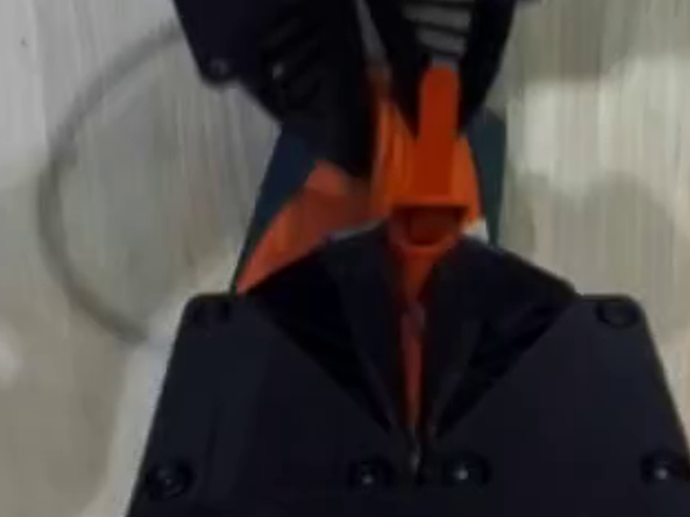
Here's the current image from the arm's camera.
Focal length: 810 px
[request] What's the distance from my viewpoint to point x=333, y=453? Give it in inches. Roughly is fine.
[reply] 4 in
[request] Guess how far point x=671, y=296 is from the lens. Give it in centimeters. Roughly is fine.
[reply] 30 cm
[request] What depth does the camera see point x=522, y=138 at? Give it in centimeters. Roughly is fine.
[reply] 29 cm
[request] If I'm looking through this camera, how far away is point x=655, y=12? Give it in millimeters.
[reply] 271 mm
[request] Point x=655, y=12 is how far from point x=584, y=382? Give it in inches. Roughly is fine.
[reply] 8 in
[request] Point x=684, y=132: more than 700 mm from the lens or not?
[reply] no
